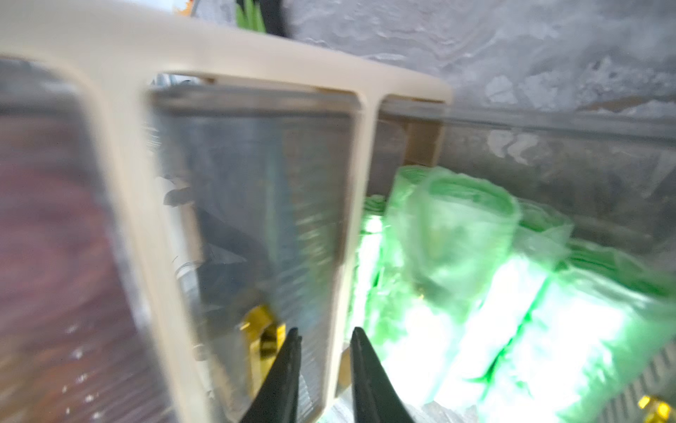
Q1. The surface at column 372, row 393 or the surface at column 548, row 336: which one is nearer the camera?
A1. surface at column 372, row 393

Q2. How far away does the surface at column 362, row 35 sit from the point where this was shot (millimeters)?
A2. 178

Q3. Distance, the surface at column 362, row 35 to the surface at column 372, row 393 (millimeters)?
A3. 203

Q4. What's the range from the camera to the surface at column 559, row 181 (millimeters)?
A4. 115

